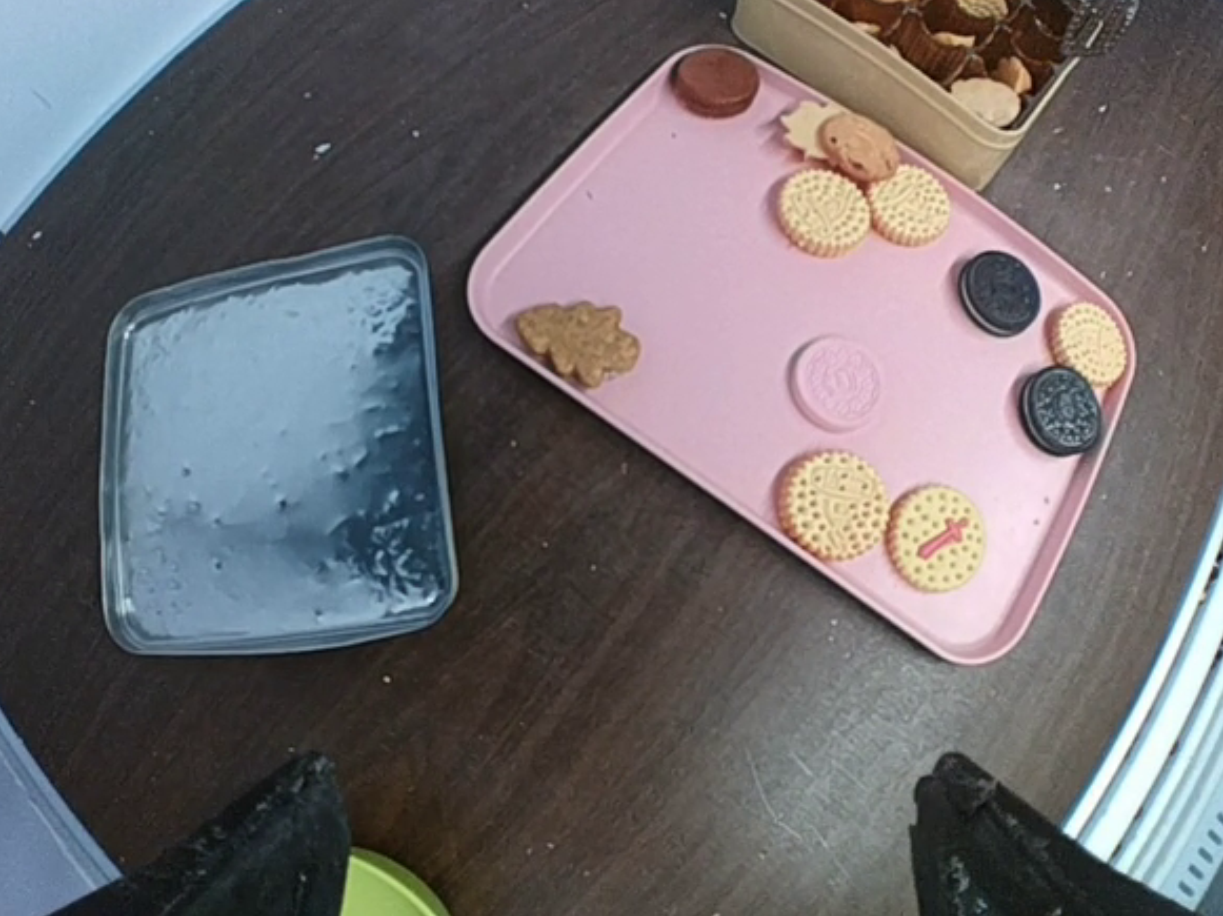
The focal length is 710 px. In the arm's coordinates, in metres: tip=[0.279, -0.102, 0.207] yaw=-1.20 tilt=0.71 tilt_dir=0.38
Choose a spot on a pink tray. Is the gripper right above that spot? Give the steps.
Pink tray: at (653, 224)
Going straight down, the gripper lands at: (632, 696)
Offset right in the picture: about 0.010 m
Offset up in the picture: about 0.218 m
Picture right, in the arm's axes = (cos(yaw), sin(yaw)) = (cos(-1.20), sin(-1.20)) = (0.362, -0.932)
Picture up, in the arm's axes = (-sin(yaw), cos(yaw)) = (0.932, 0.362)
Move = offset right * picture right + offset up * picture up = 0.010 * (0.362, -0.932) + 0.218 * (0.932, 0.362) = (0.207, 0.070) m
Goal = tip + move = (0.279, -0.102) + (0.207, 0.070) = (0.486, -0.032) m
Distance to move = sqrt(0.207^2 + 0.070^2) = 0.219 m
Lined up (within 0.02 m)? 0.219 >= 0.02, so no
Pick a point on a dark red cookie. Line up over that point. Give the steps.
Dark red cookie: at (714, 78)
Going straight down, the gripper lands at: (632, 696)
Offset right in the picture: about 0.044 m
Offset up in the picture: about 0.306 m
Picture right, in the arm's axes = (cos(yaw), sin(yaw)) = (cos(-1.20), sin(-1.20)) = (0.362, -0.932)
Picture up, in the arm's axes = (-sin(yaw), cos(yaw)) = (0.932, 0.362)
Move = offset right * picture right + offset up * picture up = 0.044 * (0.362, -0.932) + 0.306 * (0.932, 0.362) = (0.301, 0.070) m
Goal = tip + move = (0.279, -0.102) + (0.301, 0.070) = (0.580, -0.032) m
Distance to move = sqrt(0.301^2 + 0.070^2) = 0.309 m
Lined up before the move (within 0.02 m)? 0.309 >= 0.02, so no
